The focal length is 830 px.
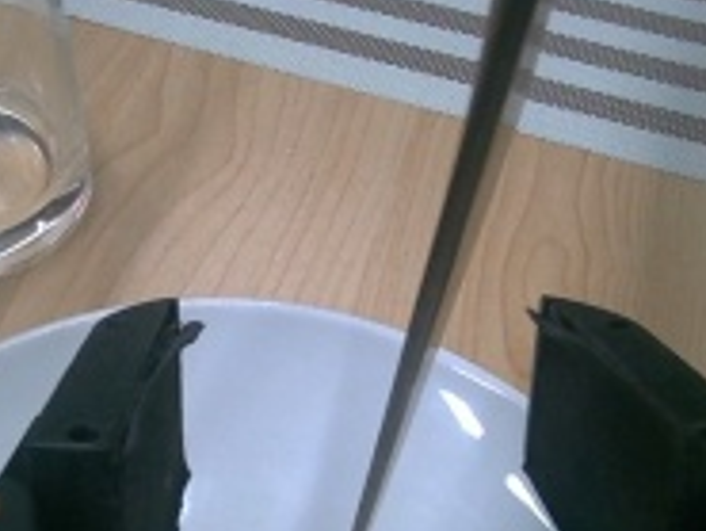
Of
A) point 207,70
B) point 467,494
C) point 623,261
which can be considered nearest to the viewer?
point 467,494

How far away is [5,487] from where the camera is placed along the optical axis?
70 millimetres

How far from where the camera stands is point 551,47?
0.280 m

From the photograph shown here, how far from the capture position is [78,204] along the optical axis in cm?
21.9

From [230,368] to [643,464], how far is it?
0.379 feet

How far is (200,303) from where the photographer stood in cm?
18.3

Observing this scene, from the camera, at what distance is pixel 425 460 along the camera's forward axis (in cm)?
17.9

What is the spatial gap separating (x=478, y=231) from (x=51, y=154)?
114 millimetres

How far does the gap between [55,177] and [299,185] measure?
6.9 centimetres

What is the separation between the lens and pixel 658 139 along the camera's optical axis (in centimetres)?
26.0

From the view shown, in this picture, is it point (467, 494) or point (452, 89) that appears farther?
point (452, 89)

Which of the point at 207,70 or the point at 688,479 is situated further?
the point at 207,70

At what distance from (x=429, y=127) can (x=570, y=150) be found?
4.2 cm

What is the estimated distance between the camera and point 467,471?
6.97 inches

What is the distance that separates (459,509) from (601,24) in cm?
18.2

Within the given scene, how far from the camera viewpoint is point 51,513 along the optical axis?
0.233ft

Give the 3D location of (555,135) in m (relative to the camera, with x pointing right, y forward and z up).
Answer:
(0.059, 0.257, 0.038)

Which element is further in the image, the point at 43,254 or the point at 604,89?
the point at 604,89

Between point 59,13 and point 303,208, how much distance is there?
8.3 cm

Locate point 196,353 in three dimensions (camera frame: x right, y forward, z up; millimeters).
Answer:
(-35, 181, -20)

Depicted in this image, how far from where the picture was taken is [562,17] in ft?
0.946

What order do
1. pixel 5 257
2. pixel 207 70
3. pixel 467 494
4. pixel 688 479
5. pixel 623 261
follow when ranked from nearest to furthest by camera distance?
pixel 688 479 → pixel 467 494 → pixel 5 257 → pixel 623 261 → pixel 207 70

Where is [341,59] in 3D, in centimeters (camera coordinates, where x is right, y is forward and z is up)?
(-0.4, 26.9, 6.5)
